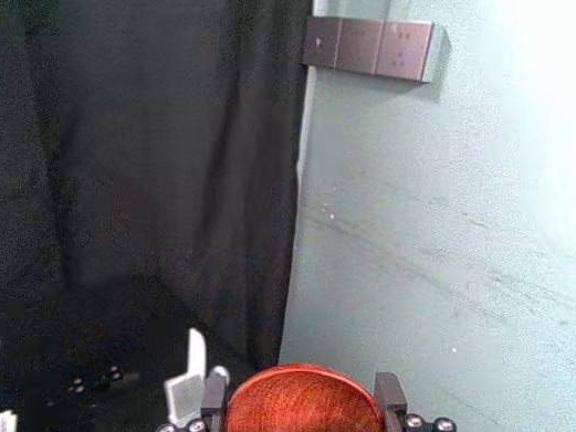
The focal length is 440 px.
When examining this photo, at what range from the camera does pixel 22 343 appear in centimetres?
70.5

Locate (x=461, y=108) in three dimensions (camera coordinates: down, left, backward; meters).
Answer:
(-0.169, -0.274, -0.702)

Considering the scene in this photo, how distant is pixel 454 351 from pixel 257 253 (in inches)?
18.08

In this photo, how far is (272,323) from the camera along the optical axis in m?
1.054

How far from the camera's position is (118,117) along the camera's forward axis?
0.765m

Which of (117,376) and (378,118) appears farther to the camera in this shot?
(378,118)

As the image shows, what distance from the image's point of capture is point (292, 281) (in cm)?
105.7

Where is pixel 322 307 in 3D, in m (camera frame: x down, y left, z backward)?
(0.212, -0.078, -1.000)

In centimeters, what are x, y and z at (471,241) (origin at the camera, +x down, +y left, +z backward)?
(4.2, -30.2, -72.6)

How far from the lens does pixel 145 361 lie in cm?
70.0

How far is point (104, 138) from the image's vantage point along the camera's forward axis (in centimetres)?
76.6

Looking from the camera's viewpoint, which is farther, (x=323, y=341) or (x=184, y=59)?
(x=323, y=341)

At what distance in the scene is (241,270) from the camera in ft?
3.361

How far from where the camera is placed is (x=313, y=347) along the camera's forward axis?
1.046 m

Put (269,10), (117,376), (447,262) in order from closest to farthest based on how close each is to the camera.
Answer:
(117,376) → (447,262) → (269,10)

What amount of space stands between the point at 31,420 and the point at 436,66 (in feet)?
2.414

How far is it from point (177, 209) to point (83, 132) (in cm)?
24.4

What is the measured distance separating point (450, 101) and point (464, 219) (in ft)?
0.634

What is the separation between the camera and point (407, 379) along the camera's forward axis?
86.2 cm

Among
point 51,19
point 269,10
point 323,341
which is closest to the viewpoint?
point 51,19

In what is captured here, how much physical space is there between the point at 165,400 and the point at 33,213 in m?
0.400

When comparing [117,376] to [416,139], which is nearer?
[117,376]

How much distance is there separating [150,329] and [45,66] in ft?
1.550
